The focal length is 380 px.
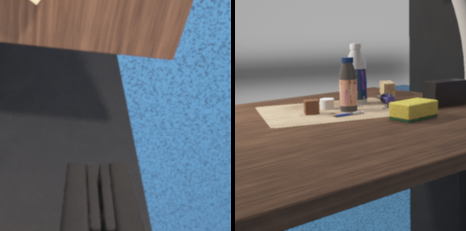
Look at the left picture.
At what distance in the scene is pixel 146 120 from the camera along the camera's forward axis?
4.678 ft

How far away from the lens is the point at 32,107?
0.656 meters

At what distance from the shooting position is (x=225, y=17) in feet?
3.980

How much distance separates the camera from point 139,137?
4.832ft

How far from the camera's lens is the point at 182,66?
1.302 meters

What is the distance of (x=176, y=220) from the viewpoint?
5.943 feet
